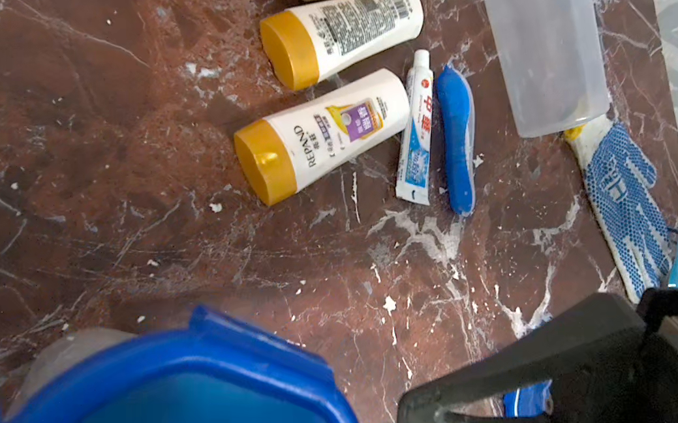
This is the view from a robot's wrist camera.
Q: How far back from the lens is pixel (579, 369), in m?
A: Estimated at 0.135 meters.
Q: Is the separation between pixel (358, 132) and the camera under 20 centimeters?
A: No.
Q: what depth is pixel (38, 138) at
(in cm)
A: Somewhere near 20.6 centimeters.
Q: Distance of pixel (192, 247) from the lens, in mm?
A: Depth: 233 millimeters.
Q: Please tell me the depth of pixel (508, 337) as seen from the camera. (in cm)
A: 34.8 centimeters, roughly.
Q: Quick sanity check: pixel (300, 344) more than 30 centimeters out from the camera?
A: No.
